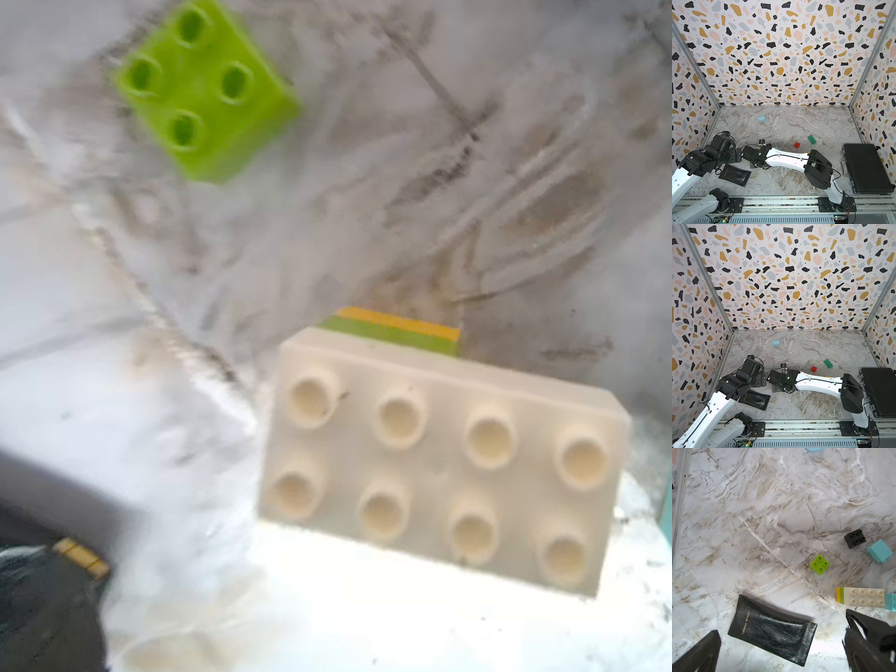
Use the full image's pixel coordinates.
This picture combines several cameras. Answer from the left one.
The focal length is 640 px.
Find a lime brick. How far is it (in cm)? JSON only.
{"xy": [208, 84], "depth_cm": 15.4}
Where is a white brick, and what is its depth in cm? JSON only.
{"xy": [438, 471], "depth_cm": 11.3}
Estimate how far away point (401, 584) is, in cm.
17.4
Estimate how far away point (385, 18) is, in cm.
16.9
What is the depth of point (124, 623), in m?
0.182
